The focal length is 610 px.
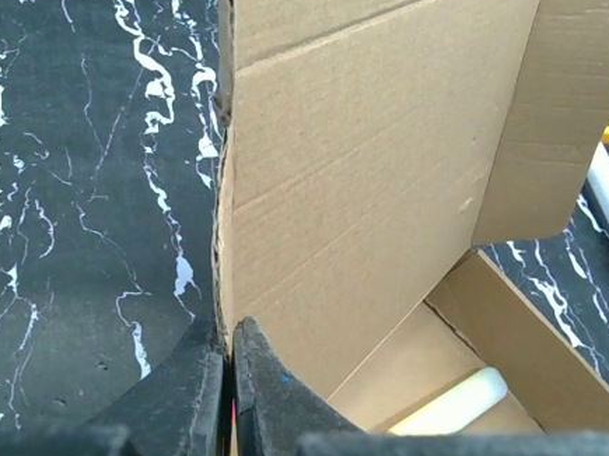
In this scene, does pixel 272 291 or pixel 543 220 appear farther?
pixel 543 220

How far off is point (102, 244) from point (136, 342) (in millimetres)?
66

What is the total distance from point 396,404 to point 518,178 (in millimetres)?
161

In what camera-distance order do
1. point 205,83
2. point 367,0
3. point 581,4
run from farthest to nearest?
point 205,83, point 581,4, point 367,0

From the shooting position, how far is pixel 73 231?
1.171 ft

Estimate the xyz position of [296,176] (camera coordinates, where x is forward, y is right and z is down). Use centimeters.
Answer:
(18.1, -0.3, -1.5)

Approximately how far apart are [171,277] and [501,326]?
0.227m

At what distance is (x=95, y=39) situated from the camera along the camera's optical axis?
45.0 cm

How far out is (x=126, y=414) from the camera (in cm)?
8.2

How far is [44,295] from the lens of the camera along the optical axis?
32.7 centimetres

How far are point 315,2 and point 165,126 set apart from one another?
0.970ft

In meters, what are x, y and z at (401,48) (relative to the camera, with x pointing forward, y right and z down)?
(0.211, 0.032, -0.060)

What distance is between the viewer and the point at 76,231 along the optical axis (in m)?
0.358

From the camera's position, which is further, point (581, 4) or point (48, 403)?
point (581, 4)

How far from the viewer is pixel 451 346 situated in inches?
17.47

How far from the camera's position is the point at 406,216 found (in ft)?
0.936

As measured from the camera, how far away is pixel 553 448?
3.4cm

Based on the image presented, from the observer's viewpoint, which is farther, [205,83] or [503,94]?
[205,83]

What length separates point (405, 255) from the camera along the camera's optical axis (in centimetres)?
30.7

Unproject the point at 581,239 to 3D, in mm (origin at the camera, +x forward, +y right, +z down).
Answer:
(591, 256, 12)

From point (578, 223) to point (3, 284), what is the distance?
51.4 centimetres

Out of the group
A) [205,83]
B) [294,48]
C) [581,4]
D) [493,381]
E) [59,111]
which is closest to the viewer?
[294,48]
